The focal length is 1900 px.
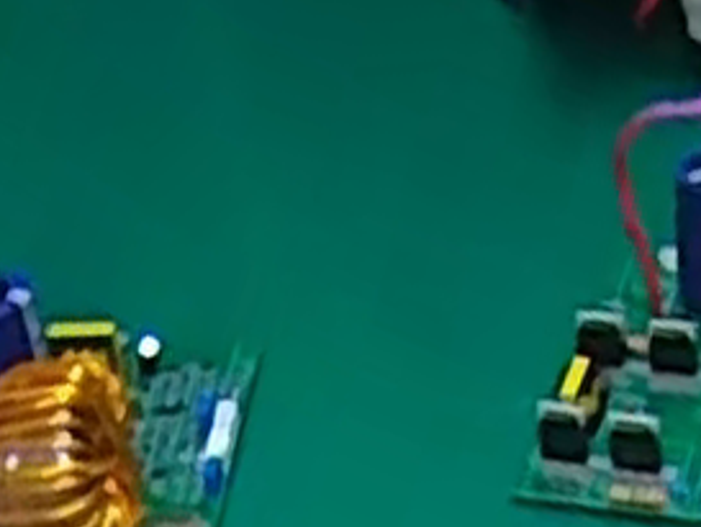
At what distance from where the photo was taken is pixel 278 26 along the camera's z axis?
1.370 metres

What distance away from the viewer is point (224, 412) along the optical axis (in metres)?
0.633

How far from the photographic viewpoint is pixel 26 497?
1.797 feet

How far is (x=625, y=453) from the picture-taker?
0.582 metres

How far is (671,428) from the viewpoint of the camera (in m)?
0.600

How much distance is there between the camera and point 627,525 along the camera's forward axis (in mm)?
581

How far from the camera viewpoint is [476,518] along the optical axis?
0.592 metres

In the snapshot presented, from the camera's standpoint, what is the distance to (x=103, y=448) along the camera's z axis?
1.847ft
